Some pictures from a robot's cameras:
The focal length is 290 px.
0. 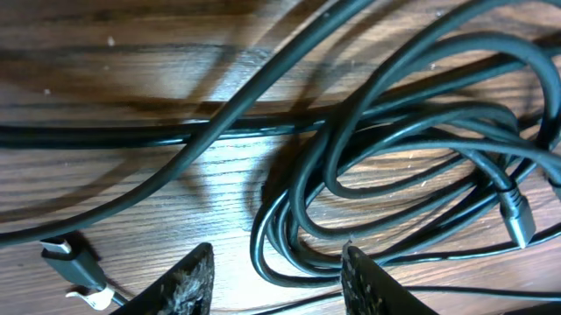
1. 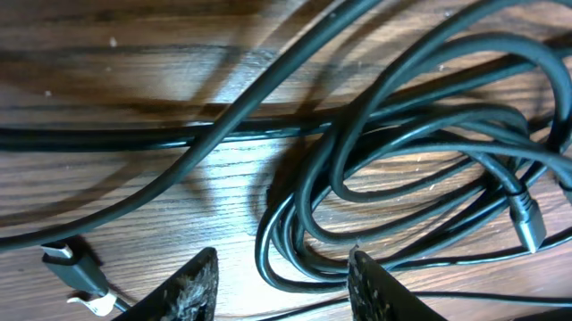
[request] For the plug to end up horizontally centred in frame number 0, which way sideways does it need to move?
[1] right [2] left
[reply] 2
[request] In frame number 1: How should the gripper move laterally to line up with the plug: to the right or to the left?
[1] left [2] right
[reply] 2
